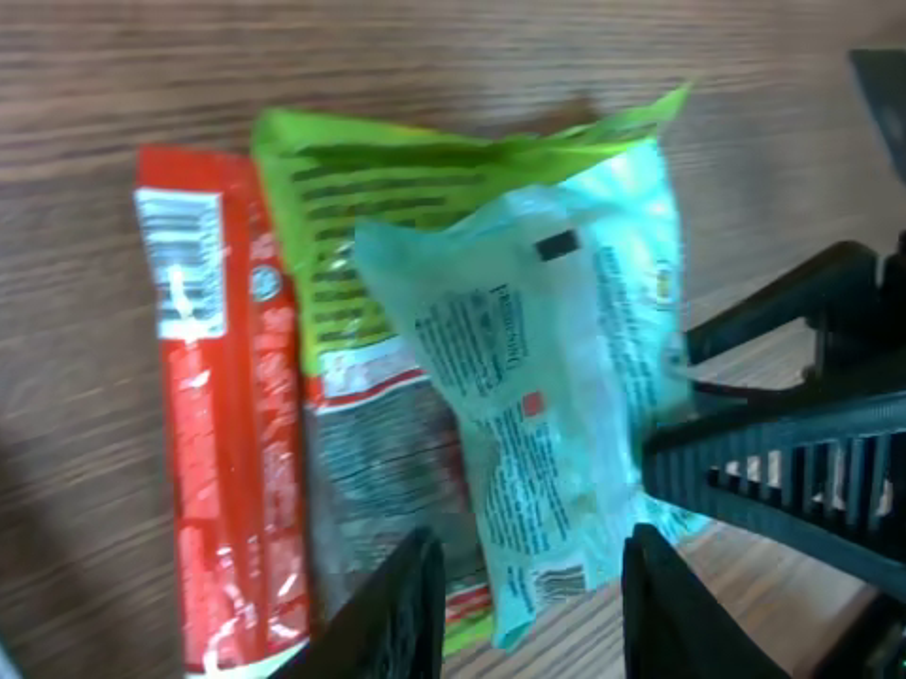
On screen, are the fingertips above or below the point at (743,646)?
above
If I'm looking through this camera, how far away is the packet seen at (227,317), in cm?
approximately 14.0 cm
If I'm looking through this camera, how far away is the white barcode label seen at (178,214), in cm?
approximately 13.4 cm
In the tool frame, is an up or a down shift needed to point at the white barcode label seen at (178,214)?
up
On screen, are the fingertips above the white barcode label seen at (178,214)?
no
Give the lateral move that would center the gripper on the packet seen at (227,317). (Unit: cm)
7.0 cm to the left
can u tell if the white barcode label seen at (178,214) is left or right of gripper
left
